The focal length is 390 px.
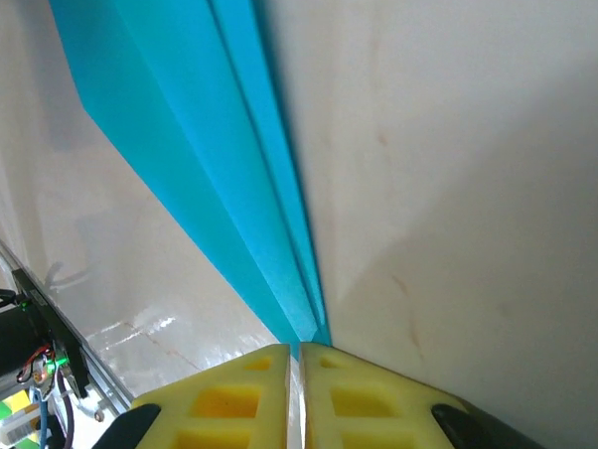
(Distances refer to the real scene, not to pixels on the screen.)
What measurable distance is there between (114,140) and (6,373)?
0.360 m

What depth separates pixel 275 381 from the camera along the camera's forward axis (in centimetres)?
7.2

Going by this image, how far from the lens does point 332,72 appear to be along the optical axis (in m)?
0.064

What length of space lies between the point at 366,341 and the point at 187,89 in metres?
0.068

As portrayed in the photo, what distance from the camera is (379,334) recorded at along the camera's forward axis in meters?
0.074

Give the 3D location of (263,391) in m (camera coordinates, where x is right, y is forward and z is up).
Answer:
(-0.006, 0.069, -0.030)

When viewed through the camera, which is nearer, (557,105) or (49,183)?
(557,105)

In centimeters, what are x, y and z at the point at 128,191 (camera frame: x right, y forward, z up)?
(-6.3, 14.1, 1.2)

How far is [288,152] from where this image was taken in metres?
0.075

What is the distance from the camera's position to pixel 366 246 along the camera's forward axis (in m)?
0.070

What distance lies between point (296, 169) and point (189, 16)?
0.039 metres

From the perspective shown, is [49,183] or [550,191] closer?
[550,191]

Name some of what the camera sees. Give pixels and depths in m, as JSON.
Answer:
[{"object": "layered paper", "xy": [195, 154], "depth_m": 0.098}]

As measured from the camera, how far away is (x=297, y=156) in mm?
75

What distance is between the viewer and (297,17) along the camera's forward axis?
6.5cm

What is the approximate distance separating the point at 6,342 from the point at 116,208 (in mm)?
312

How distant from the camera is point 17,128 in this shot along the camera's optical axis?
0.243 m

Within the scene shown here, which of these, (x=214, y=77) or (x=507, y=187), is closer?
(x=507, y=187)
